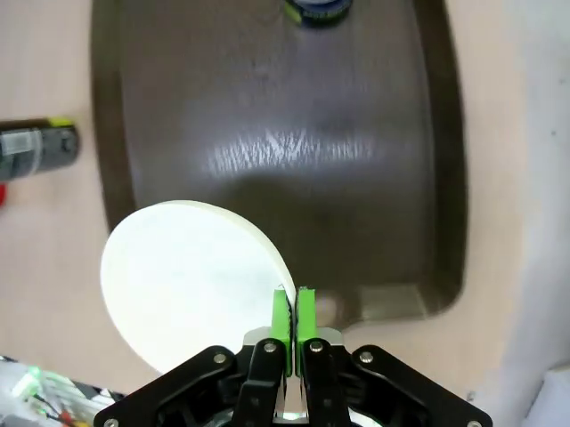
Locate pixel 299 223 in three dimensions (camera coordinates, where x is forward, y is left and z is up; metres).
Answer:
(0.253, -0.008, -0.002)

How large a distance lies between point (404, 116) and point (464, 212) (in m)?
0.083

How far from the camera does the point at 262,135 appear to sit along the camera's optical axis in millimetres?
239

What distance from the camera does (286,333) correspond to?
0.370 ft

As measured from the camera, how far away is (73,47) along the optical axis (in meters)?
0.239

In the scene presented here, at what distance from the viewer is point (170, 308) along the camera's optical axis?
163mm

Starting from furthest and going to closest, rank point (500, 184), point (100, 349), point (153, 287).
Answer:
point (100, 349) > point (500, 184) > point (153, 287)

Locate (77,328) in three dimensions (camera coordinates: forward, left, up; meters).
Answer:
(0.320, 0.260, -0.132)

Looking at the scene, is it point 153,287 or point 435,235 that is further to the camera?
point 435,235

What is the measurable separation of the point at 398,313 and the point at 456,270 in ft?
0.186

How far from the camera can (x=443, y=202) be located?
0.230 metres

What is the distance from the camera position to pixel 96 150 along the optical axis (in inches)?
9.09

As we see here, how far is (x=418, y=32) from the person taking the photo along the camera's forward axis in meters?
0.205

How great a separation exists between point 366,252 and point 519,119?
174mm

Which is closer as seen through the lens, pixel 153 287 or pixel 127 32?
pixel 153 287

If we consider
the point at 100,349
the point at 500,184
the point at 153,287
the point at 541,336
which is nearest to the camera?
the point at 153,287

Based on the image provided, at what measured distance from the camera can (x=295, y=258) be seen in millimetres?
260

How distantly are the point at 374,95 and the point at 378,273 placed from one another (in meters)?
0.140

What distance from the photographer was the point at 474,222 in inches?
9.32

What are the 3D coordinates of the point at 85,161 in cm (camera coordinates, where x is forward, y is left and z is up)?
(26.6, 19.7, 5.7)

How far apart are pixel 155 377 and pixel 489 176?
0.394 m

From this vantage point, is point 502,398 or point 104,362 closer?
point 104,362

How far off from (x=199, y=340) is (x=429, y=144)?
0.684 feet
